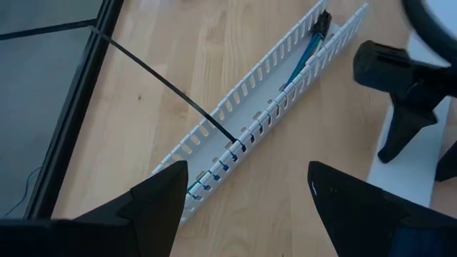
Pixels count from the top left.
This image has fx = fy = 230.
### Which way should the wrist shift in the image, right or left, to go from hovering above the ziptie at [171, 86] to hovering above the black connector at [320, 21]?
Right

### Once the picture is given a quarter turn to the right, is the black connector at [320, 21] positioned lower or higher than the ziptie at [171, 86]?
Lower

